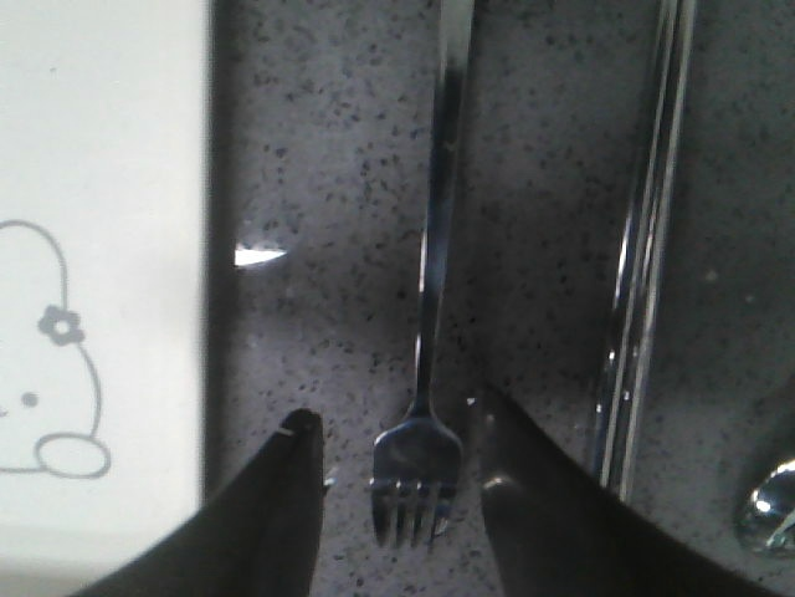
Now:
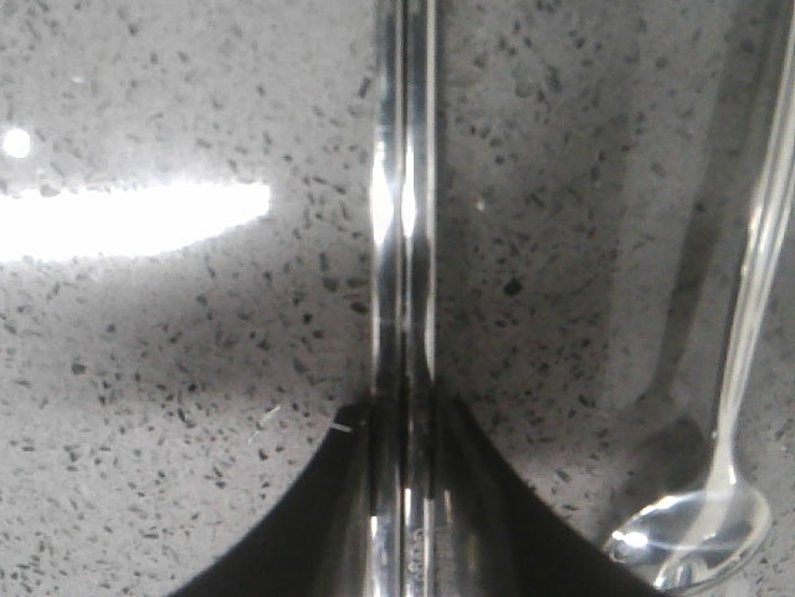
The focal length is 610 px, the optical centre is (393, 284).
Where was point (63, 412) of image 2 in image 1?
[379, 326]
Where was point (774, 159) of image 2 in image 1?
out of view
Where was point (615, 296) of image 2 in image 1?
[784, 294]
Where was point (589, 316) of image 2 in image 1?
[764, 307]
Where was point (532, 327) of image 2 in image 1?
[721, 309]
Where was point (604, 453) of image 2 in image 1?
[760, 420]
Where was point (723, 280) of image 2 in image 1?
out of view
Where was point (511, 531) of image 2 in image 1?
on the gripper
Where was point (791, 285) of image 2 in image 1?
out of view
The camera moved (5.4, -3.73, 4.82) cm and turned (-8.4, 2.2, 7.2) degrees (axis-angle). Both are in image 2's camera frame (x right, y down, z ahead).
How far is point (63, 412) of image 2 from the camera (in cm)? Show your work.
In image 1: (379, 326)
Lens distortion: small
Corrected for the turn = (379, 326) rotated by (8.4, -2.2, -7.2) degrees = (355, 240)
Shift in x = 355 - 63 = 292 px
Pixels from centre = 355 - 393 = -38 px
Depth = (focal length * move right - pixels from centre * move ahead) / shift = (610 * 5.4 - (-38) * 4.82) / 292 = (3294 - (-183.16)) / 292 = 3477.16 / 292 = 11.9 cm
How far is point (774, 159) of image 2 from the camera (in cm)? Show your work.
In image 1: out of view, so can't triangulate
Estimated depth ~ 11.3 cm
